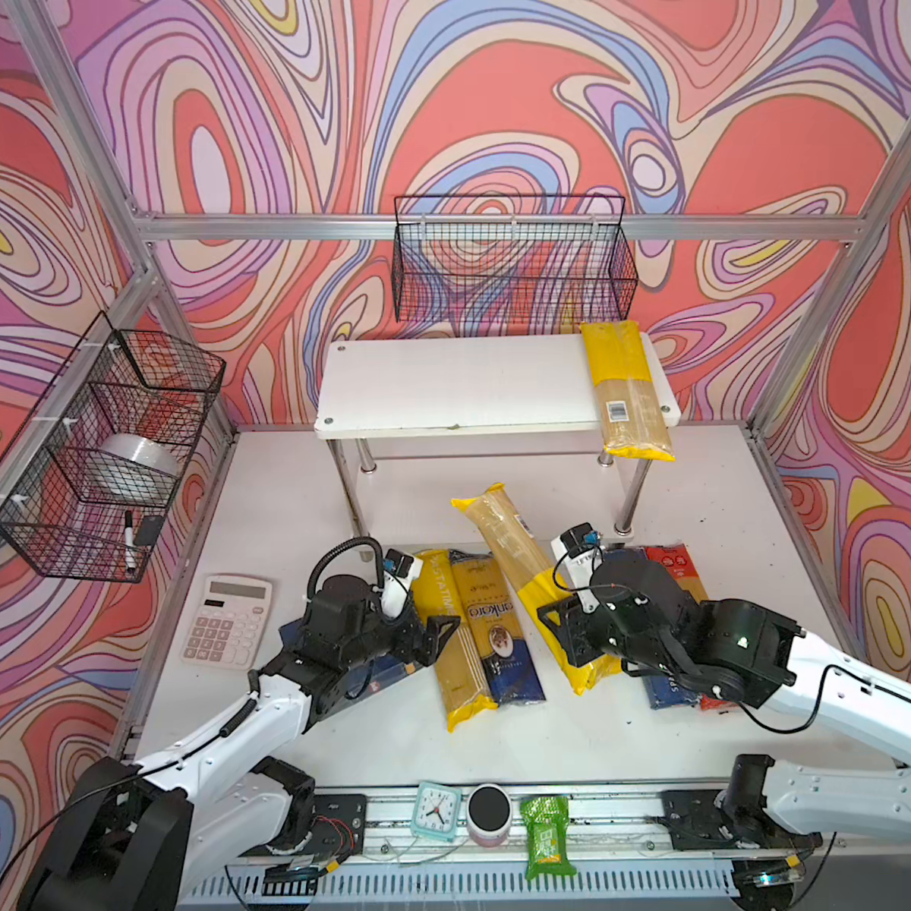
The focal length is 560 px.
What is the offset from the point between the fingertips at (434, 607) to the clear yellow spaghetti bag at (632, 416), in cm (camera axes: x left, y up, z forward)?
-26.6, 27.7, -12.0
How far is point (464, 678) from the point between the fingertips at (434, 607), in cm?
11.9
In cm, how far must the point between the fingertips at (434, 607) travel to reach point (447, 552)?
17.1
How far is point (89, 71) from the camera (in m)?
0.757
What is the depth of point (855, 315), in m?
0.992
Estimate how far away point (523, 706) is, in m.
0.847
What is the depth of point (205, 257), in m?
0.970
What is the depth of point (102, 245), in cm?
86.1
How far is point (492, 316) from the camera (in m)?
1.100
